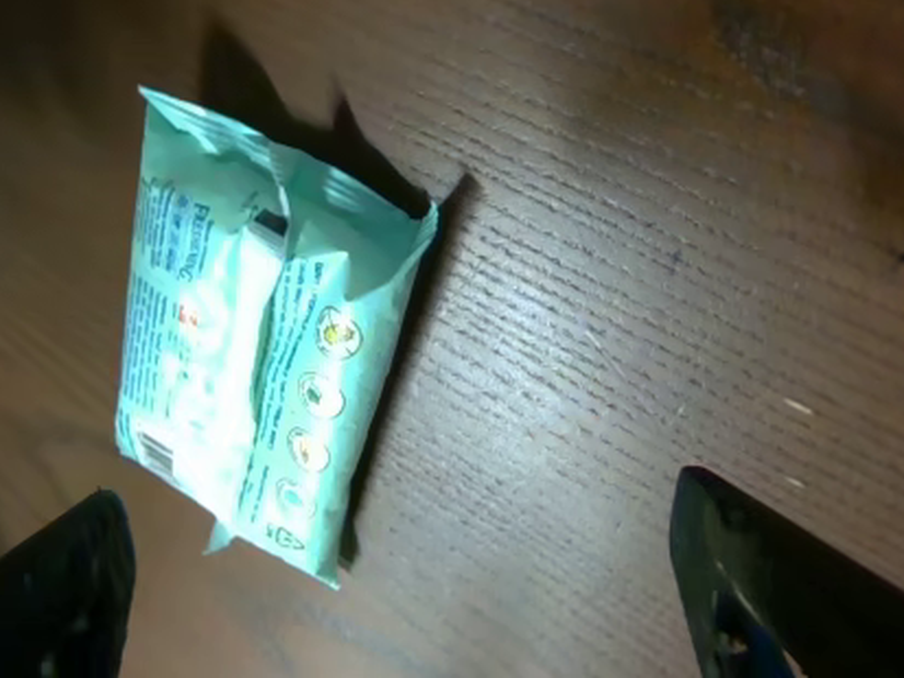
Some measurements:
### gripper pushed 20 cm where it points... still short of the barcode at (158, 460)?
Nope

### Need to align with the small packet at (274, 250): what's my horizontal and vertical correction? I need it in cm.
2.4 to the left, 1.2 up

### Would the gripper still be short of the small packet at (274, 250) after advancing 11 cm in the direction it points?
Nope

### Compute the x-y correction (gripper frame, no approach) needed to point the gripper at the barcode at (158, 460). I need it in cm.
6.6 to the left, 6.2 down

